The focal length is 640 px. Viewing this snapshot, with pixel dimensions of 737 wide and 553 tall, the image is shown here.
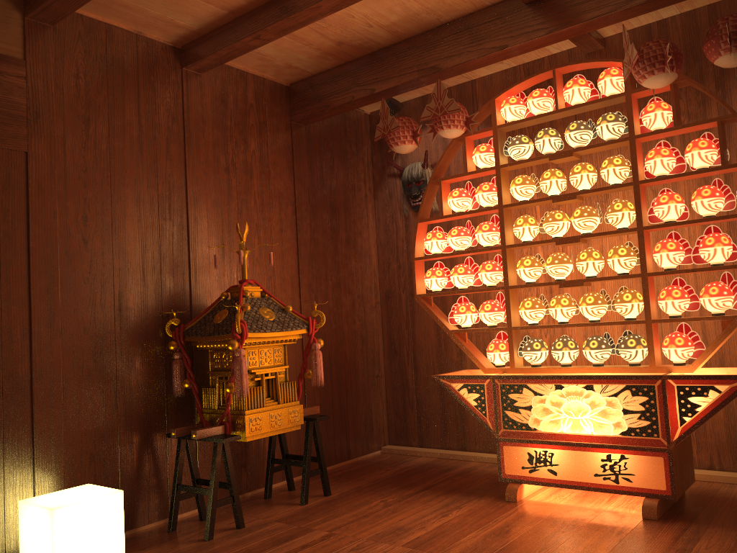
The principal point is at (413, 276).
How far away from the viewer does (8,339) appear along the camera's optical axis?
8.90 feet

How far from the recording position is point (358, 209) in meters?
4.64

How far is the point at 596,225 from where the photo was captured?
3202 mm

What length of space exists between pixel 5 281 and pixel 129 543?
1.30m

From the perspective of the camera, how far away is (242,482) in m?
3.60

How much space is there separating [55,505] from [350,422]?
2.17 m

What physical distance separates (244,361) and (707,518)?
2171 mm

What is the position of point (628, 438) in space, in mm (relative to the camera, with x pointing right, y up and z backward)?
(985, -742, -2907)

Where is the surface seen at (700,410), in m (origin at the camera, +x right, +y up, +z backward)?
(1.23, -0.57, -2.73)

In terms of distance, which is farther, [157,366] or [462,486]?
[462,486]

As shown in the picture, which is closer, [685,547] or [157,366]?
[685,547]

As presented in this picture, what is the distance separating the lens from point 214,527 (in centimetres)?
307

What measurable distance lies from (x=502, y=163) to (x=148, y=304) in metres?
2.00

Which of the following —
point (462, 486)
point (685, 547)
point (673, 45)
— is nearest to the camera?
point (685, 547)

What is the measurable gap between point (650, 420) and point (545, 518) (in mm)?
652

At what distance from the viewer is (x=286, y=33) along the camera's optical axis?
3196mm

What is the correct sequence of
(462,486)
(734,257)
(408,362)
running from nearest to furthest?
1. (734,257)
2. (462,486)
3. (408,362)

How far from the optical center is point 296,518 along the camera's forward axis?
3.12m

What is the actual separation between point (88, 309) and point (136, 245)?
0.41m

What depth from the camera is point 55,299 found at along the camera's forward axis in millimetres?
2870

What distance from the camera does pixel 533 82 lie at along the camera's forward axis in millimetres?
3432

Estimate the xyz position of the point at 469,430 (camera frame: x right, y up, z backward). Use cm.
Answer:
(38, -103, -428)
